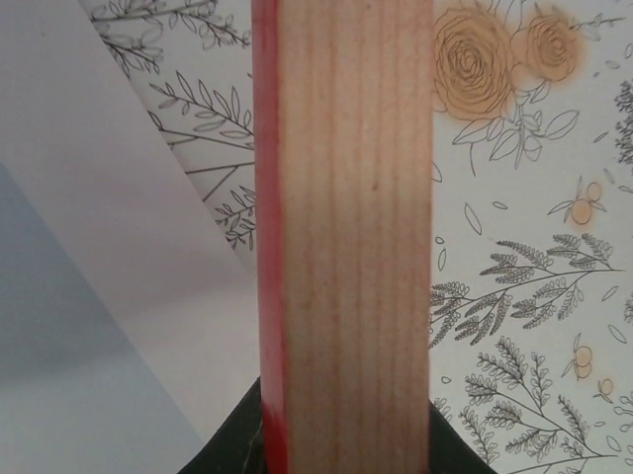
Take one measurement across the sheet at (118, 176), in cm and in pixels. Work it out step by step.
True size ≈ 3.8 cm
Opposite edges: (47, 227), (164, 144)
Size in the image = √((164 - 47)² + (227 - 144)²) = 143 px
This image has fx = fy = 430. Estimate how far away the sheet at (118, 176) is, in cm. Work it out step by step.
Distance = focal length · true size / size in the image = 430 · 3.8 / 143 = 11.4 cm
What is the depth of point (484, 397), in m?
0.160
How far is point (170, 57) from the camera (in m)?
0.121
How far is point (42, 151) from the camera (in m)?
0.110
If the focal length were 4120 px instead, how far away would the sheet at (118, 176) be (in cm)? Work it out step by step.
Distance = focal length · true size / size in the image = 4120 · 3.8 / 143 = 109.5 cm
